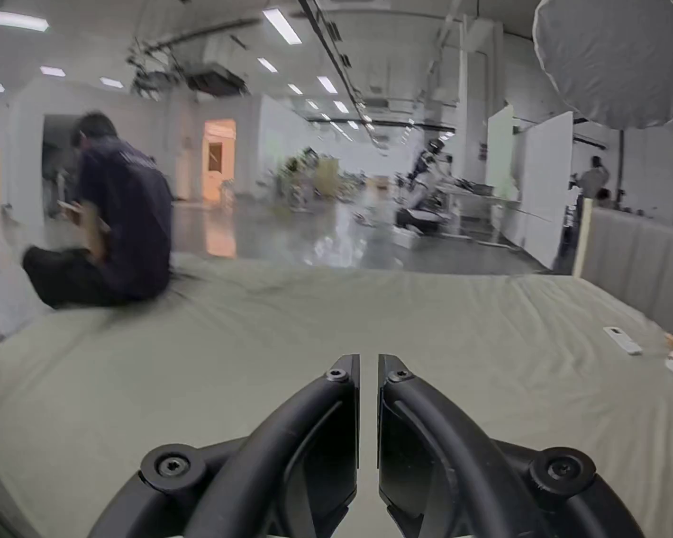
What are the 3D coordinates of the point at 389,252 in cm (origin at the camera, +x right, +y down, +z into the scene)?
(62.1, -19.3, 310.9)

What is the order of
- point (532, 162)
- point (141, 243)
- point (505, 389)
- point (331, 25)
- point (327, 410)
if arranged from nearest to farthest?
1. point (327, 410)
2. point (505, 389)
3. point (141, 243)
4. point (532, 162)
5. point (331, 25)

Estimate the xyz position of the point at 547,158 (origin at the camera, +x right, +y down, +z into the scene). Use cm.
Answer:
(245.5, -125.8, 232.0)

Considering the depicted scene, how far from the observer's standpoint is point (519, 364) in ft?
1.58

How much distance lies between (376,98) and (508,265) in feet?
20.12

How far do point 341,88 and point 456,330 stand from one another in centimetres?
764.6

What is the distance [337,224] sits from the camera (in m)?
4.61

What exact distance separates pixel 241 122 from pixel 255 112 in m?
0.47

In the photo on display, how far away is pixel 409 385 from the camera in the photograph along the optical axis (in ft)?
0.27

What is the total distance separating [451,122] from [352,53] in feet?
10.83

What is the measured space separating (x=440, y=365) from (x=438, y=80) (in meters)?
7.44

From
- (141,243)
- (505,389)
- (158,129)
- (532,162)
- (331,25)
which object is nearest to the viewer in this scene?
(505,389)

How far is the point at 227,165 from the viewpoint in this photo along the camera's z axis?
648.3 centimetres

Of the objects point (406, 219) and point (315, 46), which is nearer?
point (406, 219)

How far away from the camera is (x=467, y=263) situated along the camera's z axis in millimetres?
2771

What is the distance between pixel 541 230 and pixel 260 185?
621.3cm

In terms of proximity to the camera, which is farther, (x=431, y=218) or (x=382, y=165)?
(x=382, y=165)

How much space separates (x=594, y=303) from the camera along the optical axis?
2.237ft

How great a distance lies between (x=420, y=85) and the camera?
234.22 inches

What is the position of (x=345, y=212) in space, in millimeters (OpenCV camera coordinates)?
(192, -1227, 5774)

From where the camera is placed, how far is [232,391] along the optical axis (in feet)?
1.43

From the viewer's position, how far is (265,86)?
624.2 centimetres

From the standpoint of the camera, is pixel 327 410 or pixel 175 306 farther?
pixel 175 306
